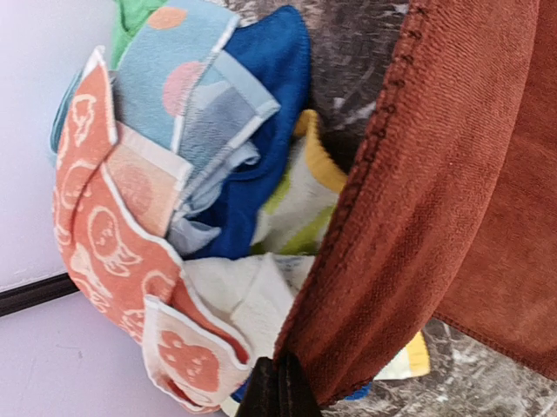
The picture puts point column 452, row 363 at a depth of 163 mm.
Of point column 95, row 358 and point column 157, row 357, the one farther from the camera is point column 95, row 358.
Measured from the camera, the closer of point column 473, row 272 and point column 156, row 68 is point column 473, row 272.
As the crow flies, point column 160, row 308 to point column 156, row 68 is 194 mm.
Point column 160, row 308 sits 218 mm from the camera.
In camera coordinates, point column 176, row 264 has a depth of 221 mm.
